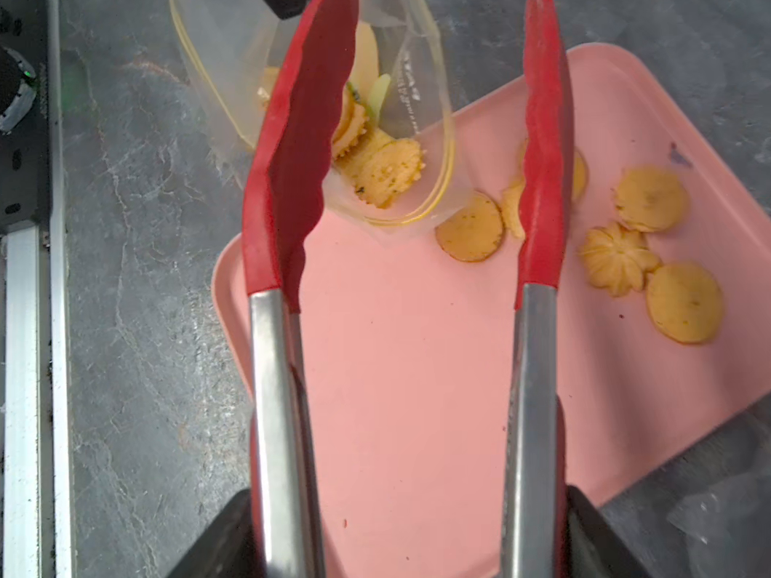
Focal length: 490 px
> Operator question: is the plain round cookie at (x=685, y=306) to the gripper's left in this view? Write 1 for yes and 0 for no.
0
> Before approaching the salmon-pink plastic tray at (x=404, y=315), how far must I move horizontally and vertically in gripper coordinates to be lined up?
0.6 centimetres left, then 7.4 centimetres down
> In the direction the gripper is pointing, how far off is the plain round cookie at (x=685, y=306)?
17.2 centimetres
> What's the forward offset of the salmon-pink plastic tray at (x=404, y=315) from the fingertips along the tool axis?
18.1 centimetres
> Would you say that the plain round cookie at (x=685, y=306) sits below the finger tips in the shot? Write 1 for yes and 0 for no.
0
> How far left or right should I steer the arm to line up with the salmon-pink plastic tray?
0.6 centimetres left
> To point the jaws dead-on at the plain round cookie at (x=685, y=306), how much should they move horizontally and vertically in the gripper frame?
15.4 centimetres right, then 6.2 centimetres down
